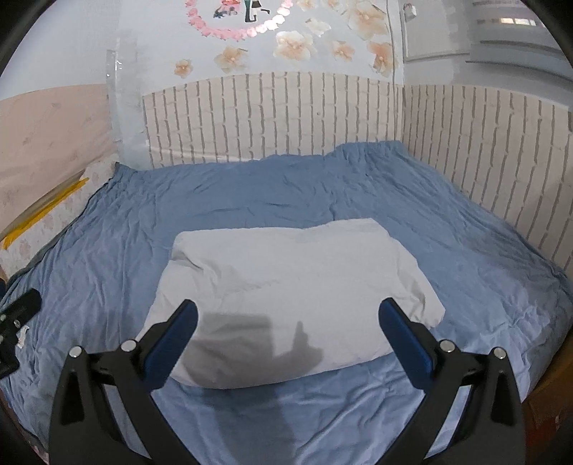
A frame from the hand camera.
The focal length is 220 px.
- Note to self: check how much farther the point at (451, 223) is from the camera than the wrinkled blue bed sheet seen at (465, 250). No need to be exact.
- Relative to the wrinkled blue bed sheet seen at (465, 250), the point at (451, 223) is further back by 119mm.
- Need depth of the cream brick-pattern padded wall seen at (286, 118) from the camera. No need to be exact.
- The distance from the camera to the cream brick-pattern padded wall seen at (286, 118) is 1215mm.
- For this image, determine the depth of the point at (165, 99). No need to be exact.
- In camera coordinates, the point at (165, 99) has a depth of 1056mm.
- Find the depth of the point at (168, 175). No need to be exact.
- Judging by eye, the point at (168, 175) is 1137mm from the camera.
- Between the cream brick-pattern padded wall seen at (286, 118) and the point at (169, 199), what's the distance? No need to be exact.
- Straight-line distance, the cream brick-pattern padded wall seen at (286, 118) to the point at (169, 199): 837mm.
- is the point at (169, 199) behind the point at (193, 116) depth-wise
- No
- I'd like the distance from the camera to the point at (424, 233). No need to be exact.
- The point at (424, 233) has a depth from the camera of 654mm.
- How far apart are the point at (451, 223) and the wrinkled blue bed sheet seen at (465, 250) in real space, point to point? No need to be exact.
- The real-world distance between the point at (451, 223) and the wrinkled blue bed sheet seen at (465, 250) is approximately 160mm.
